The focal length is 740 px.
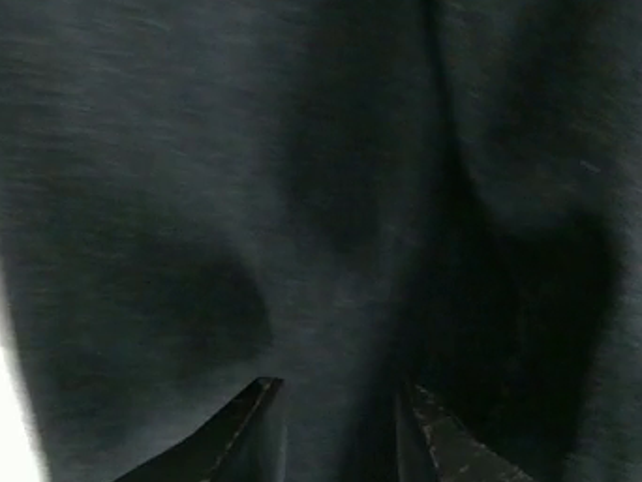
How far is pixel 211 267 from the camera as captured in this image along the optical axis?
139 mm

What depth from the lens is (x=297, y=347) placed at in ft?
0.530

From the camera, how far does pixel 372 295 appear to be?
167 mm

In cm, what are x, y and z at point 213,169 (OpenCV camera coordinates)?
(-1.9, -1.2, 13.2)

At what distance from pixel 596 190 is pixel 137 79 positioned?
8.9 centimetres

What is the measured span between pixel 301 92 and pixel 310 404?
72 mm

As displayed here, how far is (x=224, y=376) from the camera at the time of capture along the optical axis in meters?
0.152

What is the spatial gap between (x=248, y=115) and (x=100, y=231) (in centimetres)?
3.3

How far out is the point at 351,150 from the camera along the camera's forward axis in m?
0.150

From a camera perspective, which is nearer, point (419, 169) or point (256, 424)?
point (256, 424)

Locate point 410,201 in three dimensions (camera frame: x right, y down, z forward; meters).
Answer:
(0.020, -0.008, 0.162)

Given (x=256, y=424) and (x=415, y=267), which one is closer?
(x=256, y=424)

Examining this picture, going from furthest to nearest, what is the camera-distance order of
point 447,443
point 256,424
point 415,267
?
point 415,267 > point 256,424 > point 447,443

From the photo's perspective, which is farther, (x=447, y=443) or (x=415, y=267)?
(x=415, y=267)

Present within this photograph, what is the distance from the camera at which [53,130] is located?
114mm

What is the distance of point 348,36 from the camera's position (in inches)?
5.52

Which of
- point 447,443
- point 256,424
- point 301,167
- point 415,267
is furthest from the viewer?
point 415,267

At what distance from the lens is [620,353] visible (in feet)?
0.512

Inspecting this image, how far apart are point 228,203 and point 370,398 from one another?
0.068 meters

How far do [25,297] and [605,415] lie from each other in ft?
0.408

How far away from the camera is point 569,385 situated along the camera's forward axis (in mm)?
166

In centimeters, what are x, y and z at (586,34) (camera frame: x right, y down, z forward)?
(5.0, -3.8, 13.8)
